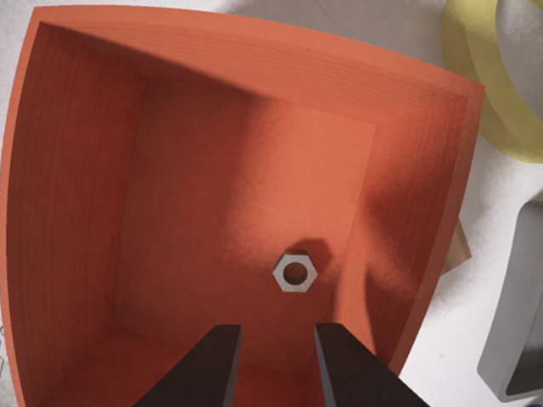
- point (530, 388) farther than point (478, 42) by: 0.8 inches.
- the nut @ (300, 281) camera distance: 5.5 inches.
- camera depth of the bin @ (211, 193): 5.6 inches.
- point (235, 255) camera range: 5.7 inches.
